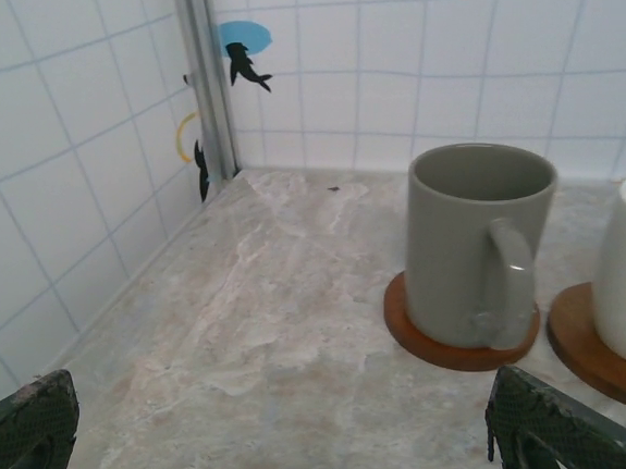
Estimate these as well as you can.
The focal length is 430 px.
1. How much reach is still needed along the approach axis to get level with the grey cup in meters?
It's 0.138 m.
